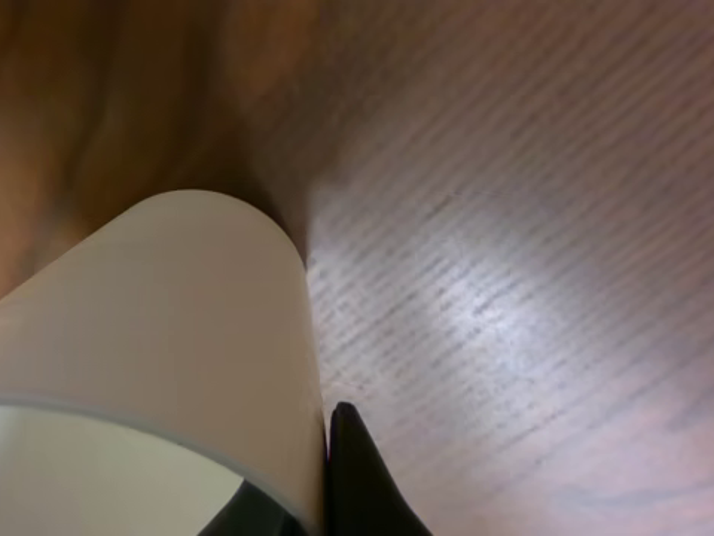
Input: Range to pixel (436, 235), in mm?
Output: 134 millimeters.
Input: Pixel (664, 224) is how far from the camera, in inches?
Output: 5.4 inches.
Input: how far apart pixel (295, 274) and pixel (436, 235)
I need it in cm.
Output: 4.0 centimeters.
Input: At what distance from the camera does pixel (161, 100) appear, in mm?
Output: 111 millimeters.
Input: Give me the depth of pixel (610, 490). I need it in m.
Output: 0.195 meters.
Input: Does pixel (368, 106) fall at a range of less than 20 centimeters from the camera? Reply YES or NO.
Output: YES.
